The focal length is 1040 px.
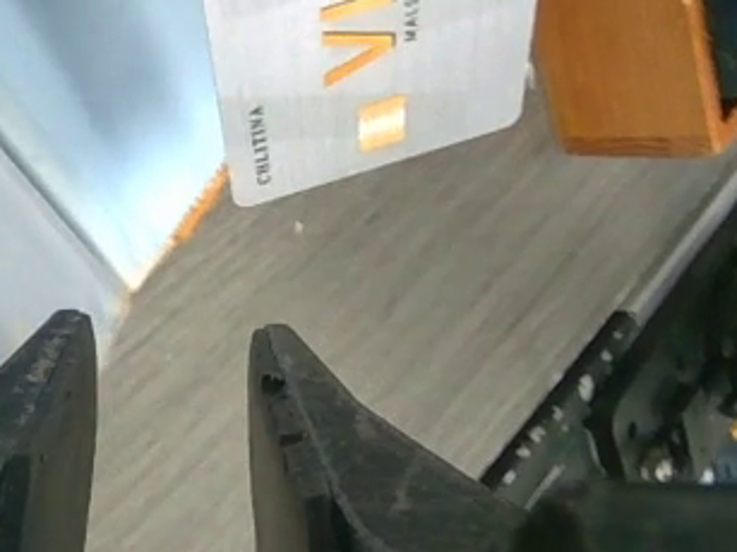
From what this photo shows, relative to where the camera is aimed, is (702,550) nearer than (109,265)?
Yes

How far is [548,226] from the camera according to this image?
342mm

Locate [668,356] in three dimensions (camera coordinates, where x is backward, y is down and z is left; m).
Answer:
(-0.393, 0.028, -0.104)

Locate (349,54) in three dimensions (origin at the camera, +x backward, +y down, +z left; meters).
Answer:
(-0.161, -0.034, 0.003)

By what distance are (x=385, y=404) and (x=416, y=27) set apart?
14.0 centimetres

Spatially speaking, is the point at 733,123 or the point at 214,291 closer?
the point at 214,291

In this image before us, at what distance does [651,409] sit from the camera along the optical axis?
38.7 centimetres

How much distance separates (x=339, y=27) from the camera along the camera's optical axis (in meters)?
0.16

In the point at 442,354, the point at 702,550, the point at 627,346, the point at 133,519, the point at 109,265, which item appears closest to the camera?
the point at 702,550

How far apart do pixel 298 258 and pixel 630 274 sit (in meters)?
0.17

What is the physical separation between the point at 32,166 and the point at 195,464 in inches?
3.34

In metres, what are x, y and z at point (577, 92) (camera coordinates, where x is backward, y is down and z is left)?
(-0.326, -0.056, -0.061)

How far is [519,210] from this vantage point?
328 mm

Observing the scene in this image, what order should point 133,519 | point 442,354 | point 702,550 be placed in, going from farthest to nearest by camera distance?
point 442,354, point 133,519, point 702,550

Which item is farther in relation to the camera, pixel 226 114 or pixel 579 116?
pixel 579 116

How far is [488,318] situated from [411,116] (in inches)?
5.85

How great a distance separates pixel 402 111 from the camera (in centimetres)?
17.6

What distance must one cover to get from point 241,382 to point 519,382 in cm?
12.2

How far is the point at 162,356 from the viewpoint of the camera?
0.725 feet

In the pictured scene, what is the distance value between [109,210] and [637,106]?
18.1 cm

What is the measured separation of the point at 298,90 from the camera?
16.3 cm

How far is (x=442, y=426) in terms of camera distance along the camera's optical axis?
30.6 cm

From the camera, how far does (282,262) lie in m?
0.25
